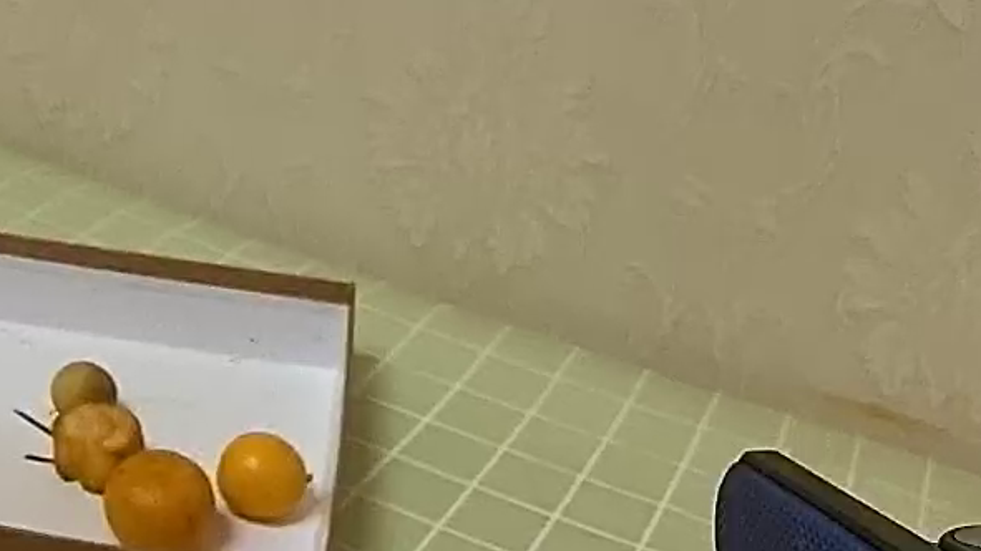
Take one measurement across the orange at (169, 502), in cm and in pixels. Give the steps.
Real span ≈ 3.9 cm
Opposite edges: (103, 502), (213, 502)
Span in pixels = 213 − 103 = 110 px
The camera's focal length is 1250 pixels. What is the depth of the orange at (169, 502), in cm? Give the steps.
Distance = focal length × real span ÷ span in pixels = 1250 × 3.9 ÷ 110 = 44.3 cm
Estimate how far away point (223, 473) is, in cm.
46.1
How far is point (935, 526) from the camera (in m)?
0.490
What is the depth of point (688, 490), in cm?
51.3
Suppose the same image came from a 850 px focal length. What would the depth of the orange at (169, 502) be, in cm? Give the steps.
Distance = focal length × real span ÷ span in pixels = 850 × 3.9 ÷ 110 = 30.1 cm
